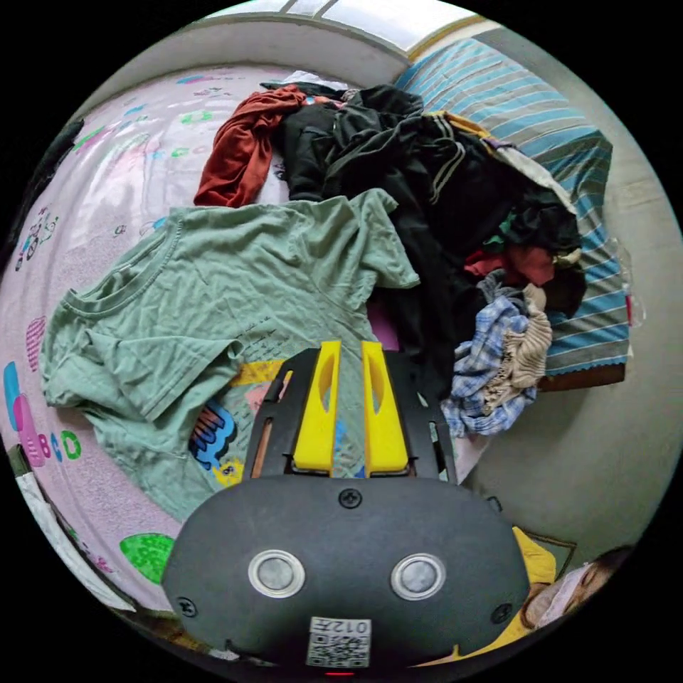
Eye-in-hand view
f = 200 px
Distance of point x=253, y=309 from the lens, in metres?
0.320
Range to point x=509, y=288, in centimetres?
52.2
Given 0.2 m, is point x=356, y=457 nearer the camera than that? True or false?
false
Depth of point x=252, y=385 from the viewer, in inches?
11.9
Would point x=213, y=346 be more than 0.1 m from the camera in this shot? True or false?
true
